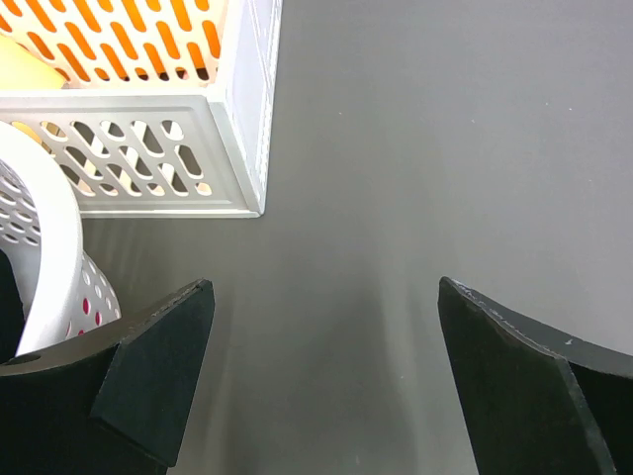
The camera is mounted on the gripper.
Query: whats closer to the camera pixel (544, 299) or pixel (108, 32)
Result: pixel (544, 299)
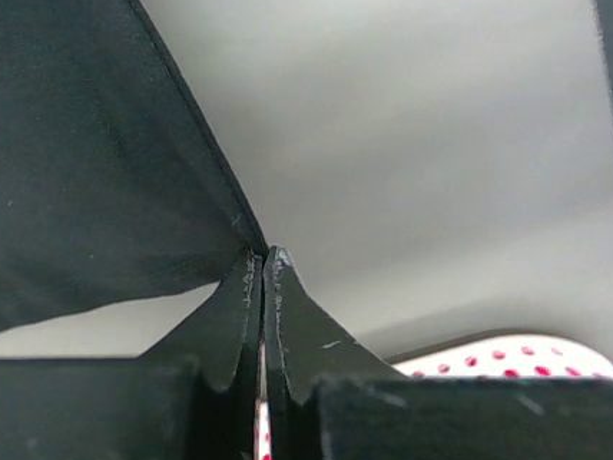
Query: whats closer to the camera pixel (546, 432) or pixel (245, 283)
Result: pixel (546, 432)
